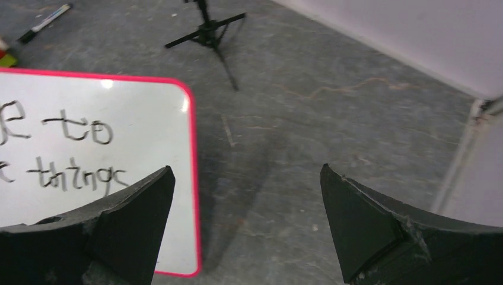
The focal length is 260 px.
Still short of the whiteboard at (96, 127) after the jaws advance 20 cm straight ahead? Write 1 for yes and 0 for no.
0
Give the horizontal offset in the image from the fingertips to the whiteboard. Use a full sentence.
To line the gripper up with the whiteboard, it needs to move 18.3 cm to the left.
